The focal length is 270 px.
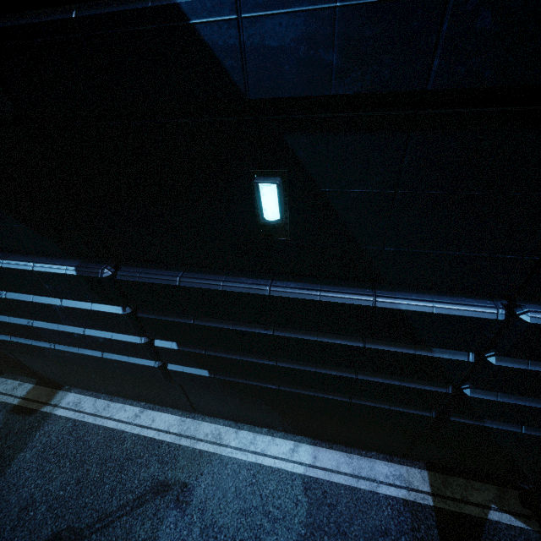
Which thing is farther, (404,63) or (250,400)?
(250,400)

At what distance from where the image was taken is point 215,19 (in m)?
2.18

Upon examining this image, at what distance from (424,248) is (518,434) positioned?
4.56 metres

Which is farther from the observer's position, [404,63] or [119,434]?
[119,434]

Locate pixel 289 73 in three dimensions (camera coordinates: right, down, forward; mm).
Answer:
(162, -1670, 2299)

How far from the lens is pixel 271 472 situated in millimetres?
7199

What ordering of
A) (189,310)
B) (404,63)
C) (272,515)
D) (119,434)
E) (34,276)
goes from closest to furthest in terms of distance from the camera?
1. (404,63)
2. (189,310)
3. (34,276)
4. (272,515)
5. (119,434)

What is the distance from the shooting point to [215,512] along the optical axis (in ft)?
21.8

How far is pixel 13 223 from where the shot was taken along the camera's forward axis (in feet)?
15.2

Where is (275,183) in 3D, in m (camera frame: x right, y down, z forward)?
(0.05, -0.98, 3.05)

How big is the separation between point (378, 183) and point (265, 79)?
1.51 metres

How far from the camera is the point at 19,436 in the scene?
8344 millimetres

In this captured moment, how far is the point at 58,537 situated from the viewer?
649 cm

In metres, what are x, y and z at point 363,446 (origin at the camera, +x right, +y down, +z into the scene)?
(2.52, 4.75, 7.29)

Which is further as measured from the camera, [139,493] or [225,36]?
[139,493]

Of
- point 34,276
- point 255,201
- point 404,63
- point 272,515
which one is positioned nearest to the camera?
point 404,63

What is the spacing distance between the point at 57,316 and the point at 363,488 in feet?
27.4

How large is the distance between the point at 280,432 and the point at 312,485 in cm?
149

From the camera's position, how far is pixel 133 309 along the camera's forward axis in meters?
5.36

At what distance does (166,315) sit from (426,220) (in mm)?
4466

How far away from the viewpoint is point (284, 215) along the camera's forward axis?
3.39 meters

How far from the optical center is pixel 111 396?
9.16 metres

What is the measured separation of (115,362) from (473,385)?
7.62 meters
